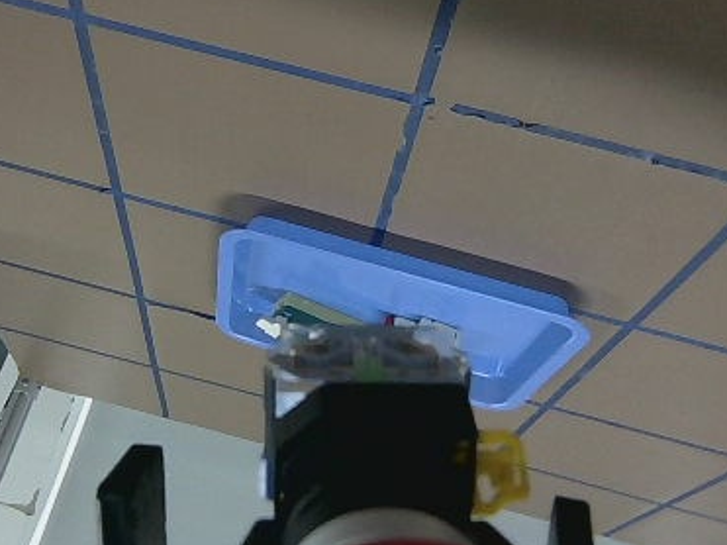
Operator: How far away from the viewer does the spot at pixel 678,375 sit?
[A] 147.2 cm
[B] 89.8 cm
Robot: B
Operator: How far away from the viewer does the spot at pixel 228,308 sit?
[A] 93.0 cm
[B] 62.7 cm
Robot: A
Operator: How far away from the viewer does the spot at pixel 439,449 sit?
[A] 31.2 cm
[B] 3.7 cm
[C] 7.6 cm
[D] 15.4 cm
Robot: D
